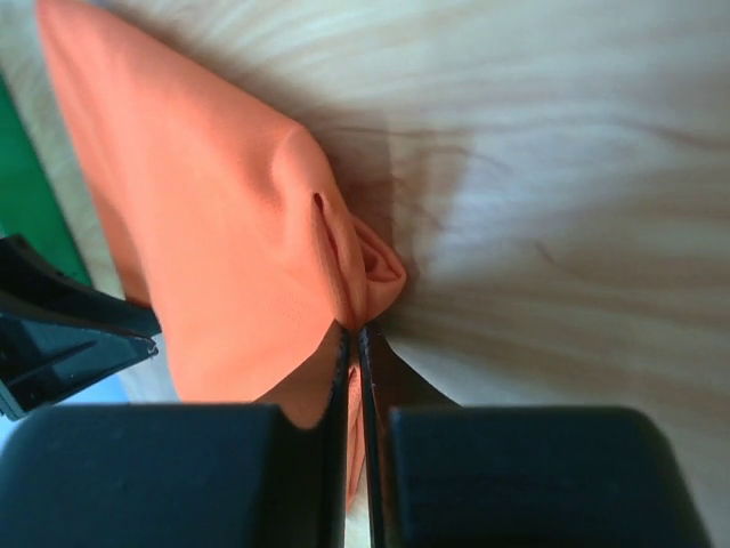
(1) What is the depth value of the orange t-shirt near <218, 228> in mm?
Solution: About 191mm.
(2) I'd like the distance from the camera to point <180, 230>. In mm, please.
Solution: About 222mm.
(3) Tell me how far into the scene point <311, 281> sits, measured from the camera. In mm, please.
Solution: About 146mm.
